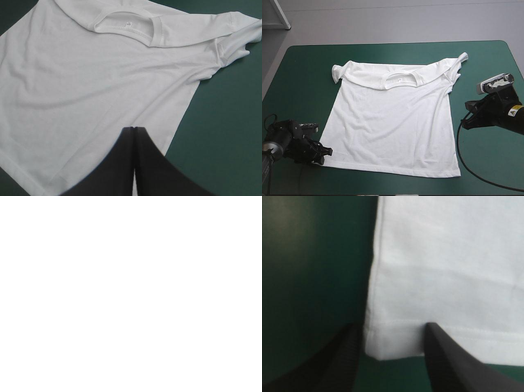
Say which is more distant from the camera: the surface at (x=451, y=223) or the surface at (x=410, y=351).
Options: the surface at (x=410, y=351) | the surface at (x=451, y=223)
the surface at (x=410, y=351)
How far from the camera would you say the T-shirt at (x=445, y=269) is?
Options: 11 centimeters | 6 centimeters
11 centimeters
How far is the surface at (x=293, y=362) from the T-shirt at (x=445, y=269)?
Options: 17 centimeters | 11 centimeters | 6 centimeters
11 centimeters
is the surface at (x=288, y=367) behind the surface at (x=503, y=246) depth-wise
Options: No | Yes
Yes
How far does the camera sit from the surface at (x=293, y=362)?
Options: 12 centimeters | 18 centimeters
12 centimeters
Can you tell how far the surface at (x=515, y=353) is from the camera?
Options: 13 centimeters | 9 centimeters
13 centimeters
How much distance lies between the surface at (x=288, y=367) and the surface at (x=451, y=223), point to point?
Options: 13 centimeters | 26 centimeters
13 centimeters
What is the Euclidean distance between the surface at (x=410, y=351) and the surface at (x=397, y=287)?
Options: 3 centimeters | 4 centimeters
4 centimeters
